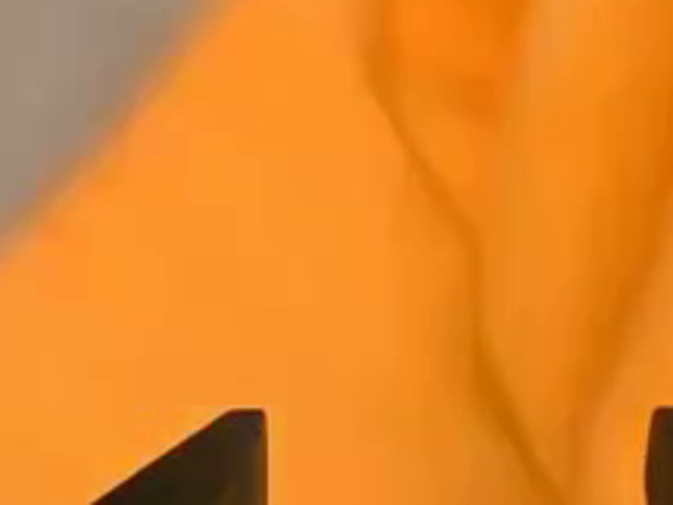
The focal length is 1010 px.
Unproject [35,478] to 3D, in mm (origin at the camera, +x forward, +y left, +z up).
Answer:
(205, 60, -46)

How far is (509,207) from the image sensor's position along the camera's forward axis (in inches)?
7.74

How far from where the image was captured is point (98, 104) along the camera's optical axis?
8.97 inches

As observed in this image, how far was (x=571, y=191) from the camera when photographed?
184 millimetres

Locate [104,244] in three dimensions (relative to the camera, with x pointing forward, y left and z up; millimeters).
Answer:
(218, 49, 2)

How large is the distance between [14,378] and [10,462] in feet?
0.056

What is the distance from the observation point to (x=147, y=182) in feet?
0.727

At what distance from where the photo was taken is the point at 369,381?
0.205 m

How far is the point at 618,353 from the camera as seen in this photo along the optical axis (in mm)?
172

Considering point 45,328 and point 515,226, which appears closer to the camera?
point 515,226

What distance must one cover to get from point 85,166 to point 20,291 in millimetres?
30

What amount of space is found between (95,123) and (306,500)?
3.73 inches

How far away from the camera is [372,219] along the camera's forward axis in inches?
8.43

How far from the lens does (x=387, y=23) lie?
22.4cm

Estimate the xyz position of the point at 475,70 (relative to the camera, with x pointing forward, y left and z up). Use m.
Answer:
(0.219, -0.030, 0.039)

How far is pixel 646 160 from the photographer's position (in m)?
0.178

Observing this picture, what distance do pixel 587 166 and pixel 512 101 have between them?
0.030 metres

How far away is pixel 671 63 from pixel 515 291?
0.050 meters

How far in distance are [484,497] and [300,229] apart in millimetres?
67
